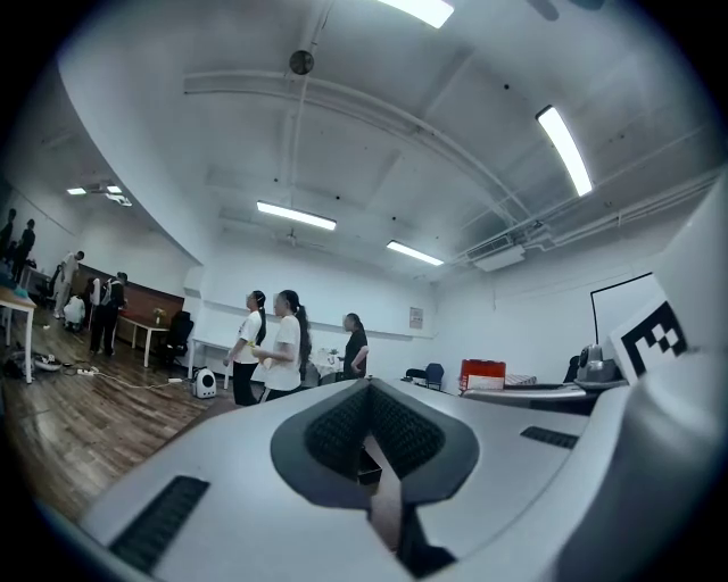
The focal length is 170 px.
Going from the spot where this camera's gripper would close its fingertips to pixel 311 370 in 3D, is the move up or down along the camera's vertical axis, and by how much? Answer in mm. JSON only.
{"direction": "down", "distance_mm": 1704}

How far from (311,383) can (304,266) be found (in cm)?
275.9

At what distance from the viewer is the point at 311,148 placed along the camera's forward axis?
2.027 m

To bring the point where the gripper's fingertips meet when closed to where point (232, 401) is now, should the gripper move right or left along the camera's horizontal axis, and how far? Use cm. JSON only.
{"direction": "left", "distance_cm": 215.7}

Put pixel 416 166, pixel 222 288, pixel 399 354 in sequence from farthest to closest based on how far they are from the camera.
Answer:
pixel 399 354 > pixel 222 288 > pixel 416 166

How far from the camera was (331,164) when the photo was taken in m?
2.295

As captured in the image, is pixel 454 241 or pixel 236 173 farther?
pixel 454 241

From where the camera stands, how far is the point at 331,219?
2671 mm

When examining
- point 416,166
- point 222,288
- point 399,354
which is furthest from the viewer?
point 399,354

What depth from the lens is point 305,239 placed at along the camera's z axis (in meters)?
3.865

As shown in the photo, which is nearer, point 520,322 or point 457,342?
point 520,322

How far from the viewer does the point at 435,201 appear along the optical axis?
9.110 feet

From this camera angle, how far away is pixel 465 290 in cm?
438.7

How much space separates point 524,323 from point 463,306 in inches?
66.19

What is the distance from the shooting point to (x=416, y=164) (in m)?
2.158

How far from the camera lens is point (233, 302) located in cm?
326.1

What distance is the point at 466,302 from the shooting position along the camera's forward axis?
14.038ft

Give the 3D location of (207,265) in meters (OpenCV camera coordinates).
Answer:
(-3.626, -0.605, 3.064)

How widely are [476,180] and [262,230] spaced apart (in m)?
4.360

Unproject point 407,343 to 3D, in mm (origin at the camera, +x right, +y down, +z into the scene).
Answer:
(1155, 1478, 4693)

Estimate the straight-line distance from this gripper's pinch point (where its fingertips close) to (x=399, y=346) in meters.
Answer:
4.796

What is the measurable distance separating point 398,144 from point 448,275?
13.295 feet

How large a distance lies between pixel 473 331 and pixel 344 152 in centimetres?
467.8

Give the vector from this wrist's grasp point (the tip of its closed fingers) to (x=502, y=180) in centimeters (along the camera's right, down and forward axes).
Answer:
(213.6, -183.3, 191.1)

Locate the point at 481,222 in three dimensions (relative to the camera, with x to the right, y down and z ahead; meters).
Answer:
(2.325, -1.418, 2.974)

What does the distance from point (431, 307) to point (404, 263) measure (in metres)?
1.704
